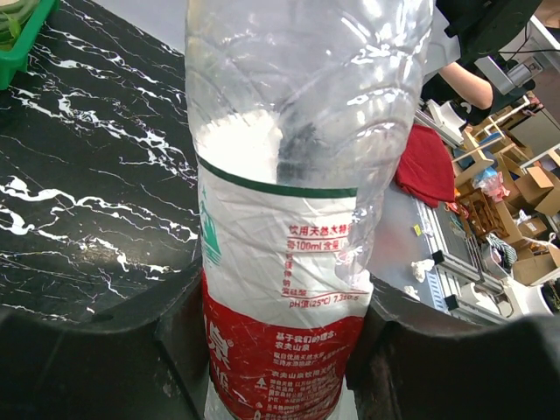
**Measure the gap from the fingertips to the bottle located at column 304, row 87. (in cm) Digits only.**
9.6

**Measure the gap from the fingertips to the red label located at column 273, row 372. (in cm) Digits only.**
6.6

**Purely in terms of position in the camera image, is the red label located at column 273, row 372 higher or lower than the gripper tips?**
lower

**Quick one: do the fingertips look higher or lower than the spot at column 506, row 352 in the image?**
higher

